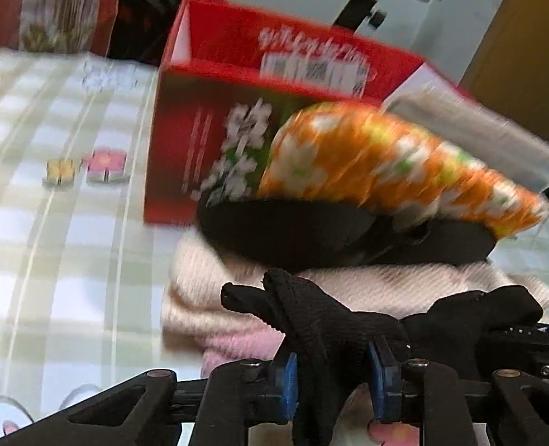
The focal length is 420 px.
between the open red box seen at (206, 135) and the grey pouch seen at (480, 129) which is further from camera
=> The open red box
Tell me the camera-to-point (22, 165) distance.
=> 31.9cm
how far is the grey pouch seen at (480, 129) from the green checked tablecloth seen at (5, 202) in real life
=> 34.1cm
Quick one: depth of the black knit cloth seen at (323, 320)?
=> 13.8cm
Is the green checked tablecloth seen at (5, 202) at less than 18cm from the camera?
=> No
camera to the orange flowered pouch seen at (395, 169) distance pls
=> 20.0cm
